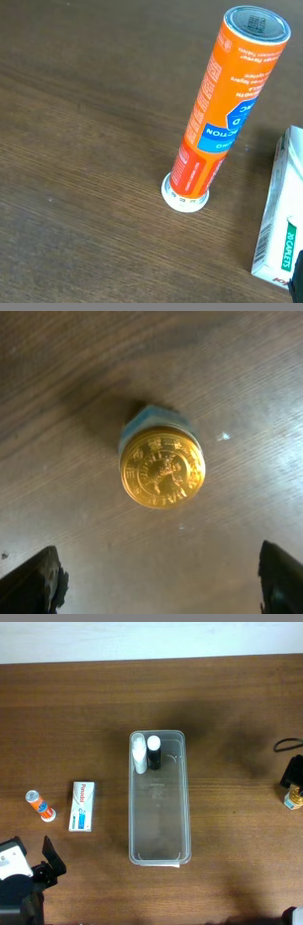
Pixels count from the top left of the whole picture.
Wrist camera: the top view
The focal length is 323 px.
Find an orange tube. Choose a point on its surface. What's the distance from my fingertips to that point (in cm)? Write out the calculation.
Where the fingertips would meet: at (137, 270), depth: about 9.5 cm
Orange tube: at (228, 102), depth: about 14.9 cm
Ahead = object depth - fingertip depth = 14.9 - 9.5 = 5.4 cm
Right of the fingertips: about 4.2 cm
Down from the fingertips: about -5.9 cm
Total distance = sqrt(ahead^2 + right^2 + down^2) = sqrt(5.4^2 + 4.2^2 + (-5.9)^2) = 9.0 cm
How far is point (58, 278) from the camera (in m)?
0.195
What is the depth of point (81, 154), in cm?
25.1
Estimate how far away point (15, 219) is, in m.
0.215
